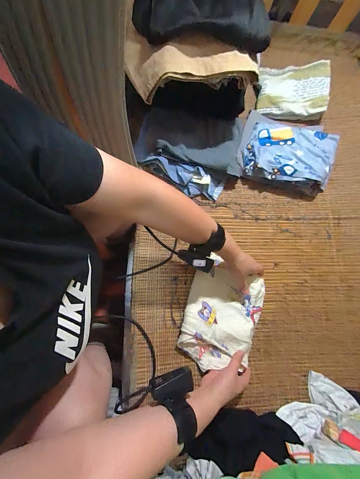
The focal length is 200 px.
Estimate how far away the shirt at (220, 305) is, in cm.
45.0
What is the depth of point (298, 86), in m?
0.57
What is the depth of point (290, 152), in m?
0.52
